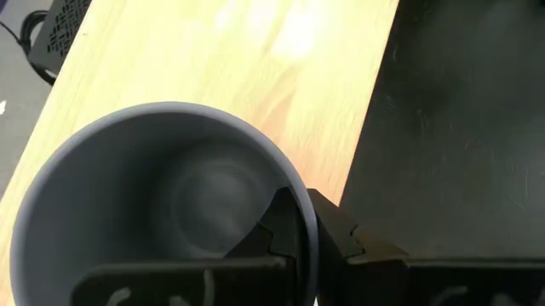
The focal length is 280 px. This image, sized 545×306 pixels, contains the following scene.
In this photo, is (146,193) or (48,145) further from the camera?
(48,145)

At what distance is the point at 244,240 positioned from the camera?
0.213 ft

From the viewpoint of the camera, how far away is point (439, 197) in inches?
12.74

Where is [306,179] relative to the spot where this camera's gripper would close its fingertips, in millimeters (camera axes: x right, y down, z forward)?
(11, -4, 70)

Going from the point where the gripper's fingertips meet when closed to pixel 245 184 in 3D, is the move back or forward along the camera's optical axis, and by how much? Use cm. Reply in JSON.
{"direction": "forward", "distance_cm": 3.6}

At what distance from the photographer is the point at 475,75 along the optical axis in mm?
342

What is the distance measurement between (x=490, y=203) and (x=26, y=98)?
153.6cm

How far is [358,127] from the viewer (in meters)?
0.185

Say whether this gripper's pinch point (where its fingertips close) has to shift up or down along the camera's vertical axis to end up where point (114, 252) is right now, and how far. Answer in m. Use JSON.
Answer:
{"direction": "down", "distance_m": 0.022}

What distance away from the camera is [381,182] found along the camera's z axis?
1.063 feet

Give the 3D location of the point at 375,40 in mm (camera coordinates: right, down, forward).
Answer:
(71, -81, 192)

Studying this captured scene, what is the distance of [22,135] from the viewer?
110.7 cm

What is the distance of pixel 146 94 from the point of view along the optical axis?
183 mm

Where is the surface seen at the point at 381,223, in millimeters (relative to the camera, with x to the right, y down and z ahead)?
(124, 79, 318)

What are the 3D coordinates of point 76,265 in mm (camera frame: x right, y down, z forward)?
(-72, 40, 99)

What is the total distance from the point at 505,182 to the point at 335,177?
0.280 meters

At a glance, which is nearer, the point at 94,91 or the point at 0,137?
the point at 94,91

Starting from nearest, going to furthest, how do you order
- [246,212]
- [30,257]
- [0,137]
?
[30,257], [246,212], [0,137]

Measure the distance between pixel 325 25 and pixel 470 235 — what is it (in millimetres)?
297

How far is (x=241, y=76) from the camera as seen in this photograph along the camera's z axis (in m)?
0.186

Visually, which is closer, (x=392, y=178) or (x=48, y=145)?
(x=48, y=145)

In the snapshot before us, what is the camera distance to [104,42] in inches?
7.28

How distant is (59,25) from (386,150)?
73.8cm

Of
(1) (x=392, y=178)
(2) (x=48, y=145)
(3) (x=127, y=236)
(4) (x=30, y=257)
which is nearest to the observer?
(4) (x=30, y=257)

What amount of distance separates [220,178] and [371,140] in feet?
0.774

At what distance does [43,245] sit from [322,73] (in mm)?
170

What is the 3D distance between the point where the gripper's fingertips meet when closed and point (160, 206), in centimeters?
7.8
